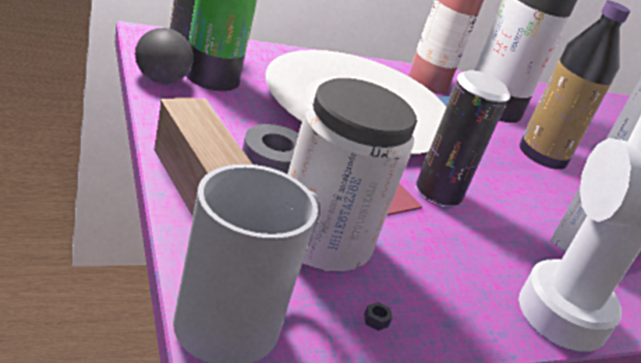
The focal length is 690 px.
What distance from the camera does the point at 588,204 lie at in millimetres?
524

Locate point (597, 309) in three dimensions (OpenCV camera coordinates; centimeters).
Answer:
(23.5, 10.9, 55.9)

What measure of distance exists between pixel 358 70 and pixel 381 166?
1.322 ft

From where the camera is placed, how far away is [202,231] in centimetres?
42.4

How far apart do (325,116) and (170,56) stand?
0.271 m

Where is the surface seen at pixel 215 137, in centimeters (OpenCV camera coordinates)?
(-8.6, -3.7, 59.6)

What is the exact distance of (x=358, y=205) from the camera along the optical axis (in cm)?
52.9

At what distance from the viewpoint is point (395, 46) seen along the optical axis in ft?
4.123

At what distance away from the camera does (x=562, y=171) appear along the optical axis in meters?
0.836

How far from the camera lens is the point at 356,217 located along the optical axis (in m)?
0.536

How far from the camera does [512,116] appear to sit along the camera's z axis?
2.971 ft

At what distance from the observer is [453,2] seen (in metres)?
0.855

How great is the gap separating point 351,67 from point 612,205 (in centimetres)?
46.7

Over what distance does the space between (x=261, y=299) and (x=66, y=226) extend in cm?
110.9

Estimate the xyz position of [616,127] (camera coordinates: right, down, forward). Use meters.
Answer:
(0.276, -0.051, 0.616)

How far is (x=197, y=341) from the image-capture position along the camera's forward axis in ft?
1.521

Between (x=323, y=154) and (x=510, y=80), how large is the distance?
44.9 centimetres
